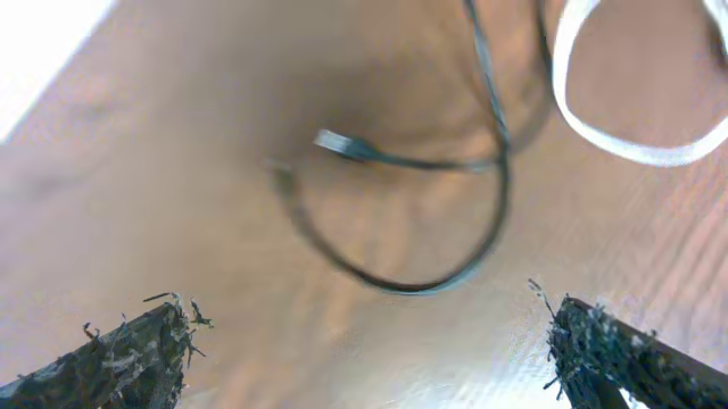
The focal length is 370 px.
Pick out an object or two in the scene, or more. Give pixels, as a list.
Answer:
- white cable (659,152)

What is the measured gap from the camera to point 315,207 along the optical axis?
25.4 cm

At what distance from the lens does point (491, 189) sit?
0.232 metres

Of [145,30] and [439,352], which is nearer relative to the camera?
[439,352]

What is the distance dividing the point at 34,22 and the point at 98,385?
375 mm

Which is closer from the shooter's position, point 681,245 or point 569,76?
point 681,245

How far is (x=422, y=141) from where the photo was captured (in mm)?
246

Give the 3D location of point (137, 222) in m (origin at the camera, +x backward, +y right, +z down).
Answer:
(-0.282, -0.172, 0.015)

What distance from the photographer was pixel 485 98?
0.241 meters

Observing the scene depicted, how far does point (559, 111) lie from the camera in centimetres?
23.0

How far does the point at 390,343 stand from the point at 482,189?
114mm

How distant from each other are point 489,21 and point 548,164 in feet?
0.344

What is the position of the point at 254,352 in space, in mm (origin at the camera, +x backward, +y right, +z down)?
(-249, -72, 102)

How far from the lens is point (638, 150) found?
0.715 ft

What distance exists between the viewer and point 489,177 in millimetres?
234

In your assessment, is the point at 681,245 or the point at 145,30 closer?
the point at 681,245

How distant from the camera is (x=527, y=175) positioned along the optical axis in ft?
0.752

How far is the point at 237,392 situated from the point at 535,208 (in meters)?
0.229
